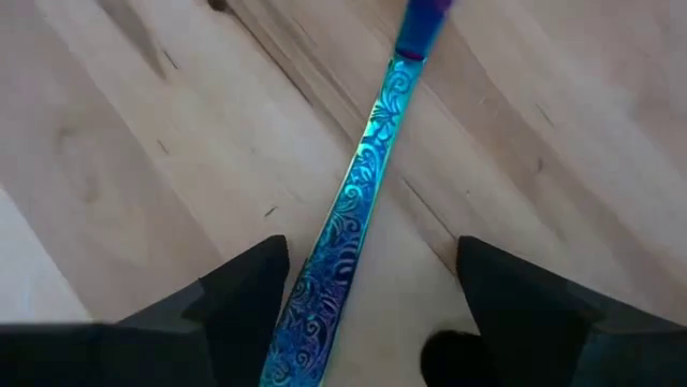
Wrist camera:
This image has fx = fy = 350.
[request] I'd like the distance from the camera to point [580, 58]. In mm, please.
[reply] about 113 mm
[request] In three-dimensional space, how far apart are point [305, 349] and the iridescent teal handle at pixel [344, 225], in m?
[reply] about 0.038 m
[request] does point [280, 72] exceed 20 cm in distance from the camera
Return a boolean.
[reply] false
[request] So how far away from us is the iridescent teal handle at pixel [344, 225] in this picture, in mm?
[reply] about 104 mm
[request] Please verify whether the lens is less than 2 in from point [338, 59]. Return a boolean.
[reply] false
